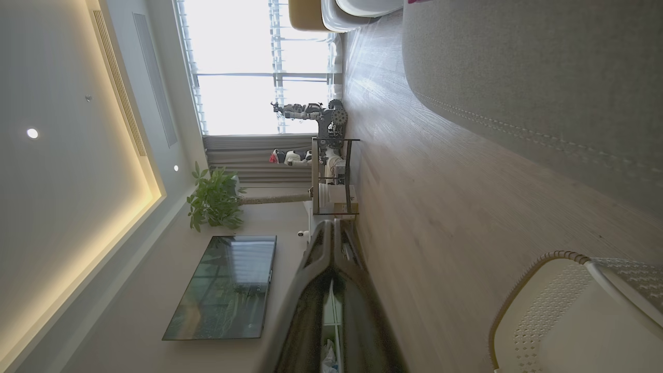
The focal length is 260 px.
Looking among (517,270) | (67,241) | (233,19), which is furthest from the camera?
(233,19)

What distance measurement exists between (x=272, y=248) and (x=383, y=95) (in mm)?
2057

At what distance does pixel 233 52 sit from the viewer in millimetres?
3591

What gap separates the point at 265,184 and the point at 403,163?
3304 mm

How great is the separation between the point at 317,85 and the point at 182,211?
9.250 ft

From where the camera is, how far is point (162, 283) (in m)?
2.727

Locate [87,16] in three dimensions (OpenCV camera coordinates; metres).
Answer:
(-2.513, -1.754, 2.518)

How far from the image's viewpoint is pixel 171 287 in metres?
2.669

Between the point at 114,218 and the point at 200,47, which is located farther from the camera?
the point at 200,47

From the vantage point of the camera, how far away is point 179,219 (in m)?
3.749

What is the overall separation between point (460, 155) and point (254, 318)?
2.153 m

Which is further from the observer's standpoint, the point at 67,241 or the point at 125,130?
the point at 125,130

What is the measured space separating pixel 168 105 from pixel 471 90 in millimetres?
4536

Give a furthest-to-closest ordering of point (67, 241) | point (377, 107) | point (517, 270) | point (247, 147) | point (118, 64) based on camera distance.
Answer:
point (247, 147), point (118, 64), point (67, 241), point (377, 107), point (517, 270)

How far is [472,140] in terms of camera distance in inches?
29.66

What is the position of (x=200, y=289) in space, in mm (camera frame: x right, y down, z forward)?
(-1309, 1043, 2557)

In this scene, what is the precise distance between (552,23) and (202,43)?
435.6 centimetres

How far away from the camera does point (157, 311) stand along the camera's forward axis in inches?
95.91

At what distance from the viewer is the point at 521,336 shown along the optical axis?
43.7 cm

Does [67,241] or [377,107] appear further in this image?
[67,241]

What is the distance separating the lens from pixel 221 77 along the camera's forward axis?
148.23 inches

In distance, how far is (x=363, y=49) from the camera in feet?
7.007

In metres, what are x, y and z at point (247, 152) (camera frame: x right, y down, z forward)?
(-1.319, -0.541, 4.057)
